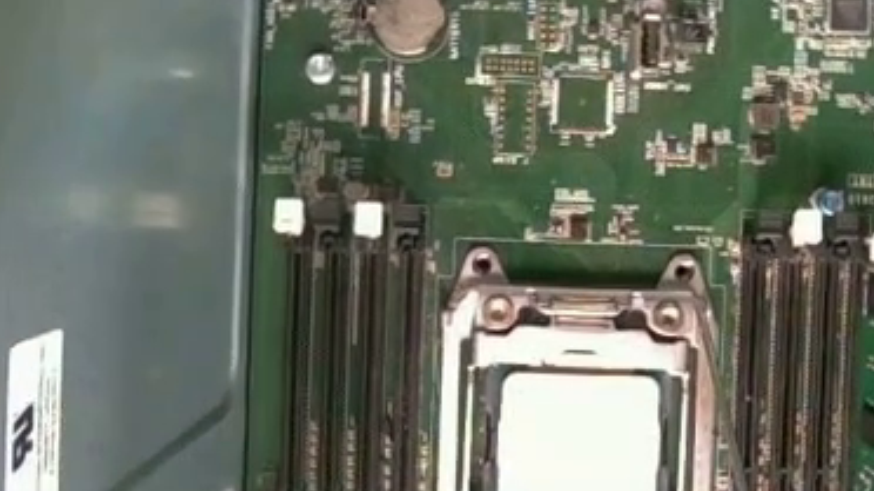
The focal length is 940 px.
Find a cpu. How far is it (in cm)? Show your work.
Location: (579, 442)
Endpoints: (493, 446), (660, 451)
Apparent size = √((660 − 493)² + (451 − 446)²) = 167 px
True size ≈ 4.5 cm
Depth = focal length × true size ÷ apparent size = 940 × 4.5 ÷ 167 = 25.3 cm
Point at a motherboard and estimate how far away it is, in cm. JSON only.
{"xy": [602, 109], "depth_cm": 25.9}
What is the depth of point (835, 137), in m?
0.261
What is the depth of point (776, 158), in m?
0.260
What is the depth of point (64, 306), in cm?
15.4
